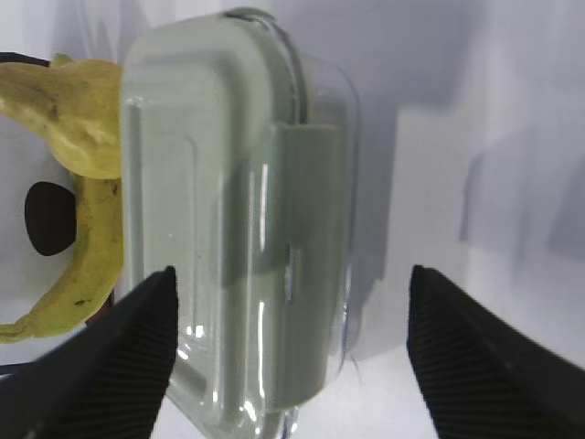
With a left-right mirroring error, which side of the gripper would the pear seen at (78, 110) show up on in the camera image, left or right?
right

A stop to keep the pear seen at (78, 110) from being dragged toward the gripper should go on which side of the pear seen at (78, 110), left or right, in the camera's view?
right

